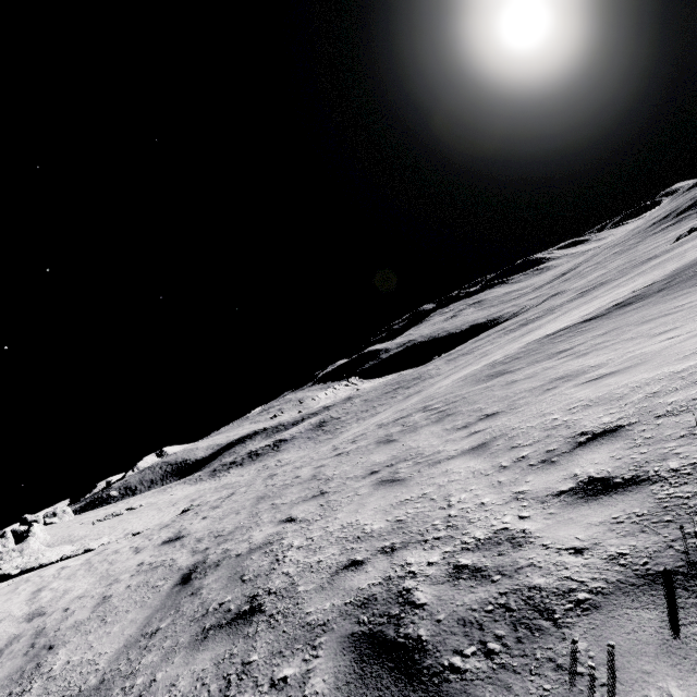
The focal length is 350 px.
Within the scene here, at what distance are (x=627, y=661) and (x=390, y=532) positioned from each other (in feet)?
8.62

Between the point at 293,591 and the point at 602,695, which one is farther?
the point at 293,591

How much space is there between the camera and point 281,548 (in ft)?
17.0

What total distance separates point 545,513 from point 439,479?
226 centimetres

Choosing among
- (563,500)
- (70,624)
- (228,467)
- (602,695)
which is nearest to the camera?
(602,695)

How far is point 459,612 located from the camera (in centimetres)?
213

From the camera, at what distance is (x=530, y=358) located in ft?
44.6

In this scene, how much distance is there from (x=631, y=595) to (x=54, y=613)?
10865mm

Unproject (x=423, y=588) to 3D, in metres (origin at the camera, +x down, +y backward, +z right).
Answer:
(1.73, -2.51, 0.54)

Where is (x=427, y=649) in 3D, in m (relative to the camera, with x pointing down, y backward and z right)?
(1.74, -2.01, 0.46)

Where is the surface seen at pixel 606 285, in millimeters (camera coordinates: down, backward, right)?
(-9888, -55031, 40672)

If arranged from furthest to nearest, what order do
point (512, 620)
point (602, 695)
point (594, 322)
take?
point (594, 322) → point (512, 620) → point (602, 695)

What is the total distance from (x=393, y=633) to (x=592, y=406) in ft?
12.1

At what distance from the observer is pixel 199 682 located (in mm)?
3025

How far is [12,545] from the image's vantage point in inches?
1361

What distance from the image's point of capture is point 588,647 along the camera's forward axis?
1.54m

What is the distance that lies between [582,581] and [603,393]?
3.60 metres

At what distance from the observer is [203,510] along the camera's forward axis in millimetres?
14953

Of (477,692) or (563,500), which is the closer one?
(477,692)

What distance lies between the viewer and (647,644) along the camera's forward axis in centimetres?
143

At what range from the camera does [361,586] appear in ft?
9.78

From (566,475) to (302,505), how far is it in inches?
228

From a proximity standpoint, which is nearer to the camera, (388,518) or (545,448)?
(545,448)
